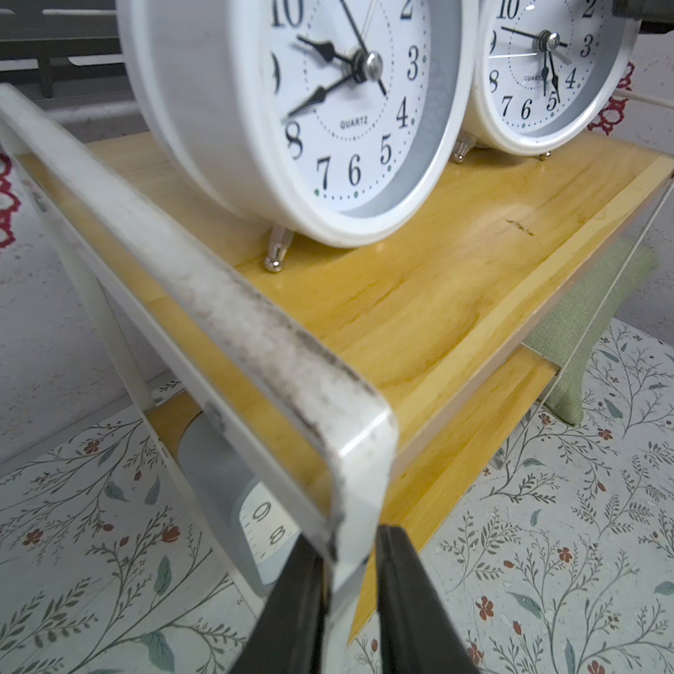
Seen from the gripper's frame, the fingertips reach the white dial at (x=348, y=134) by moving 0.4 cm to the left, 8.7 cm up and 5.7 cm forward.
